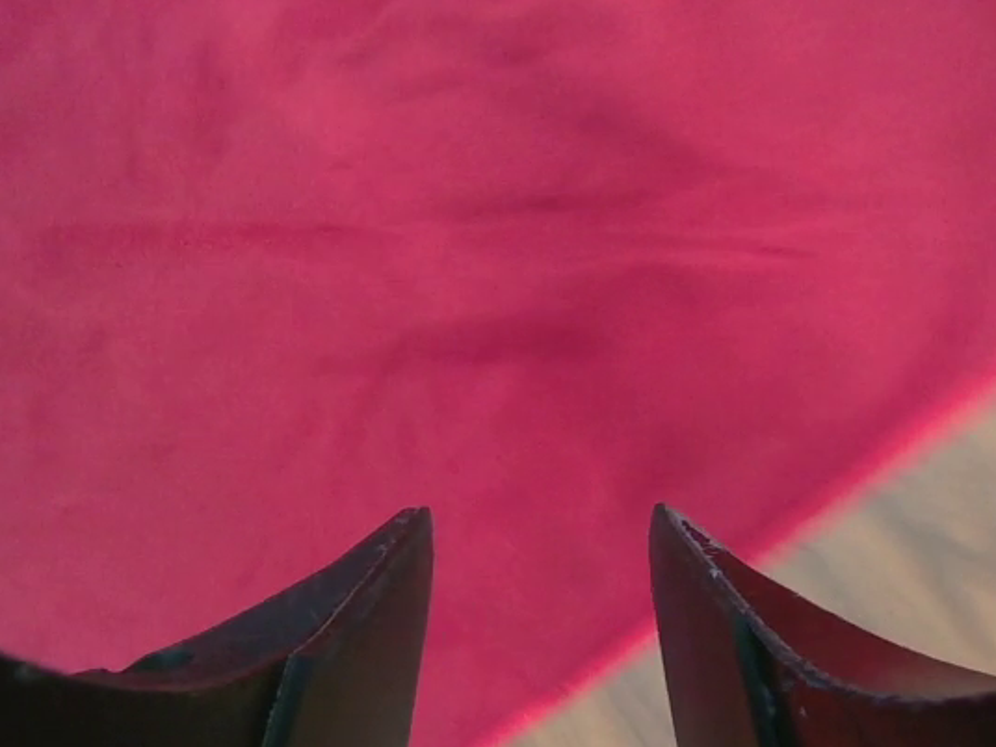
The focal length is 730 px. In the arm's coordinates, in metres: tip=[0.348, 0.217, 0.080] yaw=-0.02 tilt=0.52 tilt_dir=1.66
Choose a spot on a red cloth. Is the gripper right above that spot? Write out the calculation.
Red cloth: at (537, 257)
Where the gripper would land: (555, 416)
Gap right in the image ~ -0.005 m
Gap up in the image ~ 0.046 m
Image right, in the arm's axes = (cos(yaw), sin(yaw)) = (cos(-0.02), sin(-0.02)) = (1.000, -0.020)
Image up, in the arm's axes = (-sin(yaw), cos(yaw)) = (0.020, 1.000)
Move = gap right * image right + gap up * image up = -0.005 * (1.000, -0.020) + 0.046 * (0.020, 1.000) = (-0.004, 0.046) m
Goal = tip + move = (0.348, 0.217) + (-0.004, 0.046) = (0.344, 0.263) m
Distance to move = sqrt((-0.004)**2 + 0.046**2) = 0.046 m
Lined up (within 0.02 m)? 0.046 >= 0.02, so no
